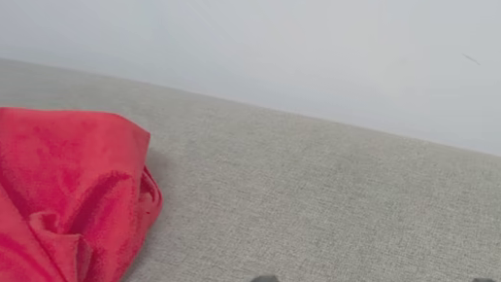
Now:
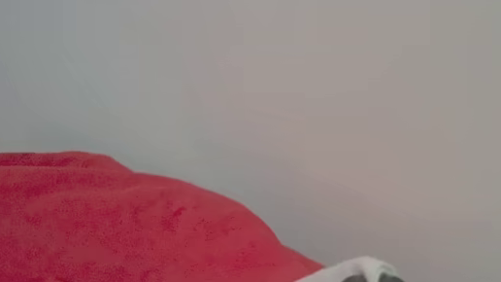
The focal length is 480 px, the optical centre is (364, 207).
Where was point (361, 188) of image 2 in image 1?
[320, 35]
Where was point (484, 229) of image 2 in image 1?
[412, 51]
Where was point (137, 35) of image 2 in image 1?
out of view
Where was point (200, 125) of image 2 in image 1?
[190, 4]
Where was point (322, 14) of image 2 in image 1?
out of view
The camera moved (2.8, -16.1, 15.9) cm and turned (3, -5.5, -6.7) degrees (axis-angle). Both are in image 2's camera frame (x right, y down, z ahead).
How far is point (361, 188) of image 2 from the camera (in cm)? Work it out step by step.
Same point in image 1: (320, 35)
Lens distortion: small
Without the rotation = (320, 35) rotated by (-3, 5.5, 6.7) degrees = (385, 62)
Shift in y = 62 - 188 = -126 px
Pixels from centre = 62 - 207 = -145 px
Depth = (focal length × move down - pixels from centre × move ahead) / shift = (480 × (-16.1) - (-145) × 15.9) / (-126) = (-7728 - (-2305.5)) / (-126) = -5422.5 / (-126) = 43.0 cm
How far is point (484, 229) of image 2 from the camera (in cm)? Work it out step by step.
Same point in image 1: (412, 51)
Lens distortion: small
Without the rotation = (412, 51) rotated by (-3, 5.5, 6.7) degrees = (474, 85)
Shift in y = 85 - 229 = -144 px
Pixels from centre = 85 - 207 = -122 px
Depth = (focal length × move down - pixels from centre × move ahead) / shift = (480 × (-16.1) - (-122) × 15.9) / (-144) = (-7728 - (-1939.8)) / (-144) = -5788.2 / (-144) = 40.2 cm
